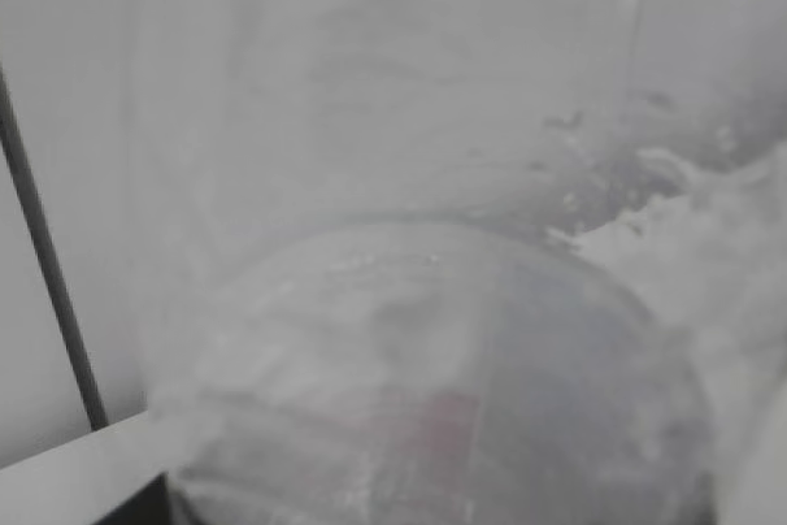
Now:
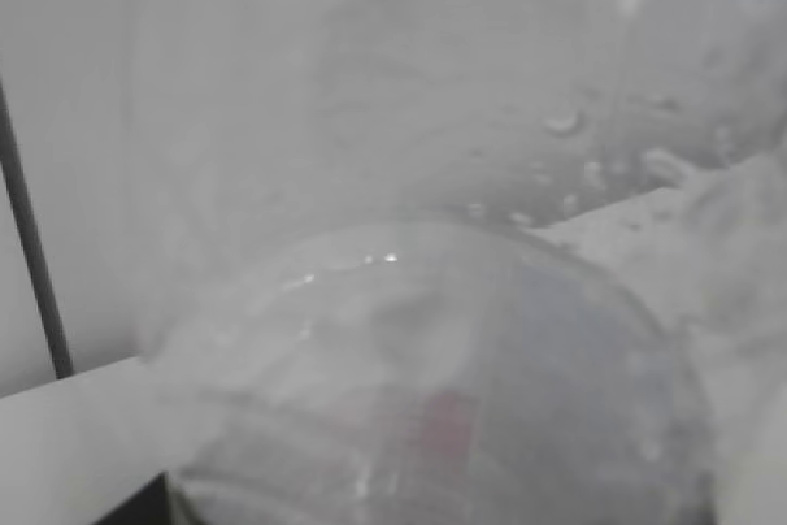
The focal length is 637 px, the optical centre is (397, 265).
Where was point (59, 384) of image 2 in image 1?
[93, 434]
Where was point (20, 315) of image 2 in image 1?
[53, 368]
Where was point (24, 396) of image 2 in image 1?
[60, 448]
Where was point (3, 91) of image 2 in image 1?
[24, 156]
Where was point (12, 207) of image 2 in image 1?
[39, 265]
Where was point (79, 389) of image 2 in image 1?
[113, 436]
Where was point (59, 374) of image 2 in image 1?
[93, 425]
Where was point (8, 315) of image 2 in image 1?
[41, 369]
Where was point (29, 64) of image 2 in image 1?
[47, 129]
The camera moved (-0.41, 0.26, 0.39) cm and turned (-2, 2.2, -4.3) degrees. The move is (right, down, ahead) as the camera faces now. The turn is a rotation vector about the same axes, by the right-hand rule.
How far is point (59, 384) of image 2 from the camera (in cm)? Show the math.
Match in image 1: (93, 434)
Lens distortion: small
With the camera's turn undone = (93, 434) rotated by (2, -2.2, 4.3) degrees = (54, 389)
Disparity in x = 54 − 59 = -5 px, too small to triangulate
Depth ≈ 27.2 cm
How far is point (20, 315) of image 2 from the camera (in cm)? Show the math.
Match in image 1: (53, 368)
Lens distortion: small
With the camera's turn undone = (53, 368) rotated by (2, -2.2, 4.3) degrees = (16, 320)
Disparity in y = 320 − 315 = 5 px, too small to triangulate
Depth ≈ 26.8 cm
